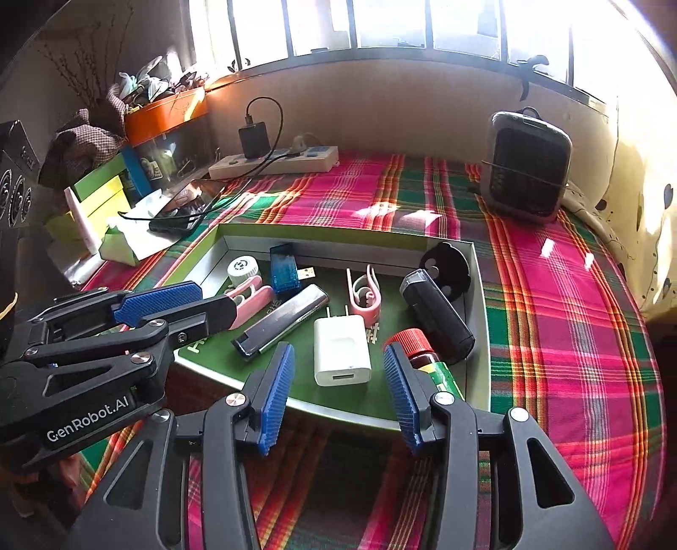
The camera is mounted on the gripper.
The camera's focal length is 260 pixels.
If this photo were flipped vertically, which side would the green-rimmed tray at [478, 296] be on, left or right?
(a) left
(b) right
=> b
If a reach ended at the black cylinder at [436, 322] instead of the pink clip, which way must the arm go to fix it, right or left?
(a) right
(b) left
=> b
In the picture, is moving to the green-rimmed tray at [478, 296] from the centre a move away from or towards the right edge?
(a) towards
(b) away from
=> a
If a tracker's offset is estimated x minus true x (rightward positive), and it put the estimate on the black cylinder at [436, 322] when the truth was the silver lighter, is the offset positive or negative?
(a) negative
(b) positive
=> b
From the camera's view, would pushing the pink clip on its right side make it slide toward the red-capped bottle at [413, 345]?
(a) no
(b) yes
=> a
